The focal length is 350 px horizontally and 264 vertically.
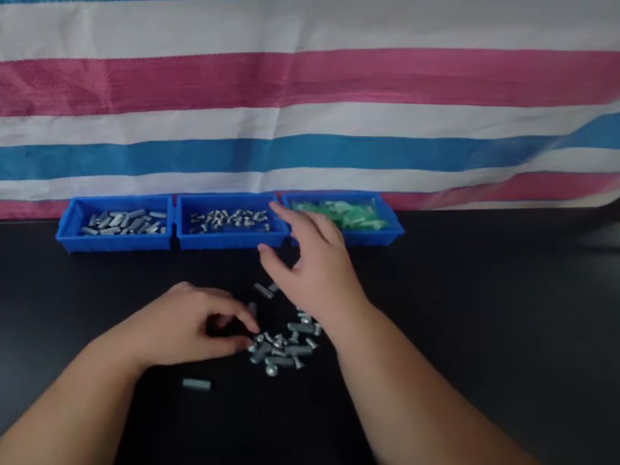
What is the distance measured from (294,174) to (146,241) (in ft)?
0.783

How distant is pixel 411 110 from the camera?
1.333ft

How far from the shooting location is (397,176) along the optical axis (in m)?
0.530

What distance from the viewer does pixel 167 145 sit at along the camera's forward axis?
366 millimetres

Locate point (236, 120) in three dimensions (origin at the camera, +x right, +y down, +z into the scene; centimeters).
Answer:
(-7.5, -16.0, 35.7)

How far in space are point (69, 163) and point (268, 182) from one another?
0.270 meters

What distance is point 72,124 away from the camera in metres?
0.292

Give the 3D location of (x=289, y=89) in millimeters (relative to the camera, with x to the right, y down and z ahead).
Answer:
(-16, -187, 331)

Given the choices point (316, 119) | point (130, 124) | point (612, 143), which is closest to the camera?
point (130, 124)

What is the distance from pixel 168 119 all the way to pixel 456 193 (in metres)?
0.487

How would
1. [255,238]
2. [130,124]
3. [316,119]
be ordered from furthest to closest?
[255,238] > [316,119] > [130,124]

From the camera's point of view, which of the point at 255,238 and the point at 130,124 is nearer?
the point at 130,124

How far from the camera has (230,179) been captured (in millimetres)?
463

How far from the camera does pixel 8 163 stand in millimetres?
325

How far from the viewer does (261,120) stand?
36.7 cm

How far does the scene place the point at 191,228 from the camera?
0.479 meters

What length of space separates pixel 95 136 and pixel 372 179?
376 millimetres

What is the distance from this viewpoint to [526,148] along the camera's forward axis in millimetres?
530

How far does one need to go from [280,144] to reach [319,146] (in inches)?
1.94

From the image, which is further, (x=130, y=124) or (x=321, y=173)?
(x=321, y=173)

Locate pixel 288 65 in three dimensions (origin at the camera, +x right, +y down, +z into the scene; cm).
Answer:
(-1.5, -20.4, 30.3)

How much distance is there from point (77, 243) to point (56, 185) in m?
0.108
